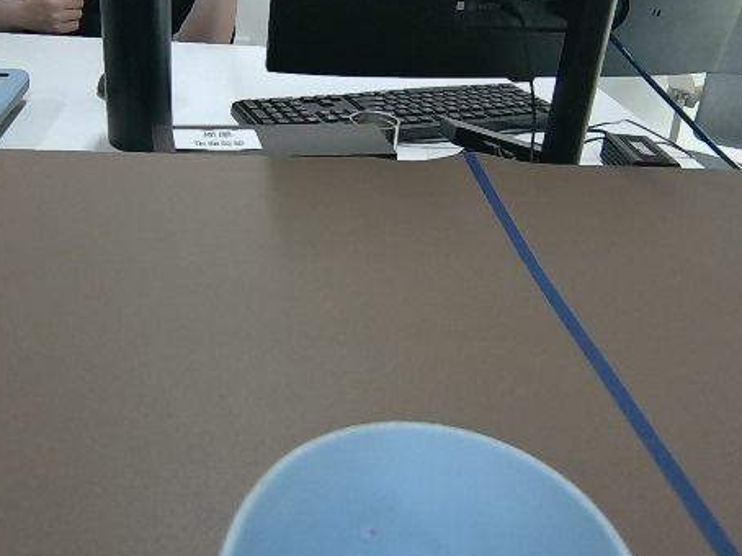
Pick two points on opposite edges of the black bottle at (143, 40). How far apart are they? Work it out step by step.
True size ≈ 6.8 cm
Opposite edges: (103, 42), (170, 39)
Size in pixels = √((170 - 103)² + (42 - 39)²) = 67 px
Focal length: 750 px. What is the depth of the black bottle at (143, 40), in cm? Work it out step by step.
Distance from the camera = focal length × true size / size in pixels = 750 × 6.8 / 67 = 76.1 cm
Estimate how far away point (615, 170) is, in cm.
63.9
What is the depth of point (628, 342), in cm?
42.2
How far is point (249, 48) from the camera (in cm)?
122.1
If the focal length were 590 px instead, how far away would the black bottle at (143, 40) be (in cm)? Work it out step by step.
Distance from the camera = focal length × true size / size in pixels = 590 × 6.8 / 67 = 59.9 cm
